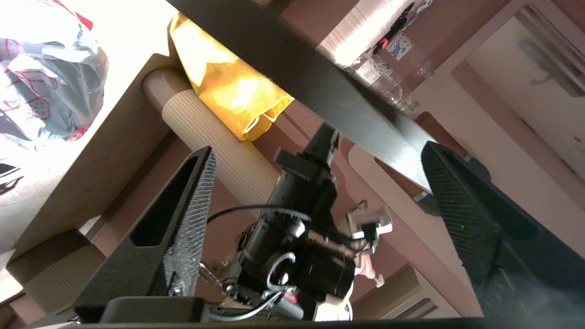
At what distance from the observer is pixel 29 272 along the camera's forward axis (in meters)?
1.030

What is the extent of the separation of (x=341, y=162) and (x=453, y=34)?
520 millimetres

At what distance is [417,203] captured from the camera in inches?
39.61

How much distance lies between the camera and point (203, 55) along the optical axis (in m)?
0.744

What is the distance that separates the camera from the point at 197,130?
78.6 centimetres

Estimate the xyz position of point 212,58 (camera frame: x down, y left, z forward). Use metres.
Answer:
(-0.278, 0.197, 0.741)

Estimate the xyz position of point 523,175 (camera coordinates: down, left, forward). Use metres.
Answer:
(0.018, -0.710, 0.888)

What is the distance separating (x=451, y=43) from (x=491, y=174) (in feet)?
1.380

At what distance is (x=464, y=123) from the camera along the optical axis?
0.926 m

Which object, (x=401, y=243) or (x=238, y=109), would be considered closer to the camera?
(x=238, y=109)

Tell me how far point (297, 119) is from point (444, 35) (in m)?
0.516

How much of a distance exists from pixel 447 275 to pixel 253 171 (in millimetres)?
785

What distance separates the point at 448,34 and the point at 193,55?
2.455 feet

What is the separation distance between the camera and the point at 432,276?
1042mm

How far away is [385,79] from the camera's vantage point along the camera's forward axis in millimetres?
749

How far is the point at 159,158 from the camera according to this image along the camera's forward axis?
117.0 cm

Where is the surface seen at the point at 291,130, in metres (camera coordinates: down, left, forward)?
(-0.132, -0.002, 0.999)

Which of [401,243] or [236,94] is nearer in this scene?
[236,94]

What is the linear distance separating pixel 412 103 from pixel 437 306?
72.0 cm

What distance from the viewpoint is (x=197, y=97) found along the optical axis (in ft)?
2.655
